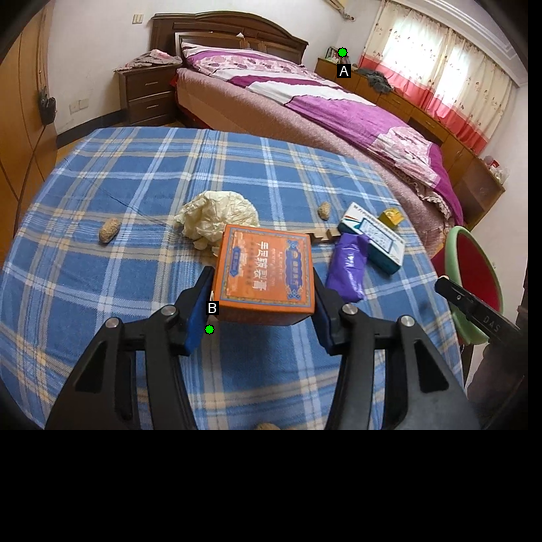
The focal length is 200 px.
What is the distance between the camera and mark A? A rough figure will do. 2.32 meters
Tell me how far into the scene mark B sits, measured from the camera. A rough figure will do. 0.13 meters
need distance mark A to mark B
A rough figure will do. 3.84 meters
